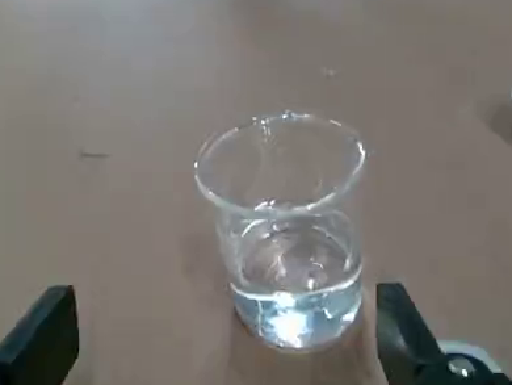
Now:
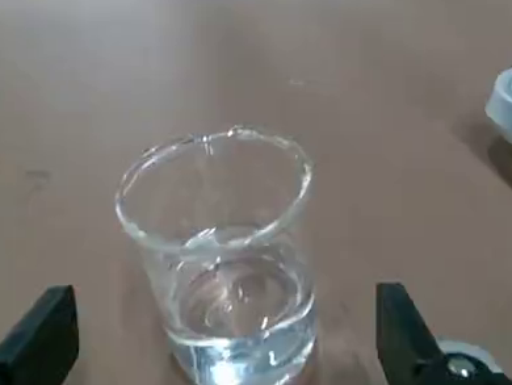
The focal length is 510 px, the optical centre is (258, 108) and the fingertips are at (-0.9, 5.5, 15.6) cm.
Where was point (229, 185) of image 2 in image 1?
[285, 162]
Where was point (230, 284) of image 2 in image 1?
[284, 250]
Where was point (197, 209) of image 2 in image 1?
[258, 183]
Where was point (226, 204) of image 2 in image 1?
[283, 178]
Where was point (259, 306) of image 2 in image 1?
[310, 270]
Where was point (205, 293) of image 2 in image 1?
[263, 256]
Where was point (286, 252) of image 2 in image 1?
[337, 223]
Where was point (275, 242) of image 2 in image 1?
[327, 212]
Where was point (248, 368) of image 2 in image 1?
[306, 321]
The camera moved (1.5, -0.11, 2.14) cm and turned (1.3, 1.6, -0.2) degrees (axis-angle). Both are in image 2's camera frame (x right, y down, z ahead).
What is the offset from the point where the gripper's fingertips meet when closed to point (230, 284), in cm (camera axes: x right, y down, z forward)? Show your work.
In image 1: (284, 250)
Lens distortion: small
With the camera's turn undone = (284, 250) rotated by (-1.3, -1.6, 0.2) degrees = (269, 262)
Disparity in x = 269 − 230 = 39 px
Pixels from centre = 269 − 258 = 11 px
Depth = (focal length × move right − pixels from centre × move ahead) / disparity = (510 × 1.5 − 11 × 2.14) / 39 = (765 − 23.54) / 39 = 741.46 / 39 = 19.0 cm
Right of the camera = (x − centre x) × depth / focal length = (230 − 258) × 19.0 / 510 = -1.0 cm
Down from the camera = (y − centre y) × depth / focal length = (284 − 108) × 19.0 / 510 = 6.6 cm
From the fingertips = (right, down, depth) − fingertips = (-1.0, 6.6, 19.0) − (-0.9, 5.5, 15.6) = (-0.1, 1.1, 3.4) cm
Between the fingers? no
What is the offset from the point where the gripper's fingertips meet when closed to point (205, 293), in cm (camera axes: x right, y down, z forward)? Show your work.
In image 1: (263, 256)
Lens distortion: small
With the camera's turn undone = (263, 256) rotated by (-1.3, -1.6, 0.2) degrees = (248, 269)
Disparity in x = 248 − 205 = 43 px
Pixels from centre = 248 − 258 = -10 px
Depth = (focal length × move right − pixels from centre × move ahead) / disparity = (510 × 1.5 − (-10) × 2.14) / 43 = (765 − (-21.4)) / 43 = 786.4 / 43 = 18.3 cm
Right of the camera = (x − centre x) × depth / focal length = (205 − 258) × 18.3 / 510 = -1.9 cm
Down from the camera = (y − centre y) × depth / focal length = (293 − 108) × 18.3 / 510 = 6.6 cm
From the fingertips = (right, down, depth) − fingertips = (-1.9, 6.6, 18.3) − (-0.9, 5.5, 15.6) = (-1.0, 1.1, 2.7) cm
Between the fingers? no
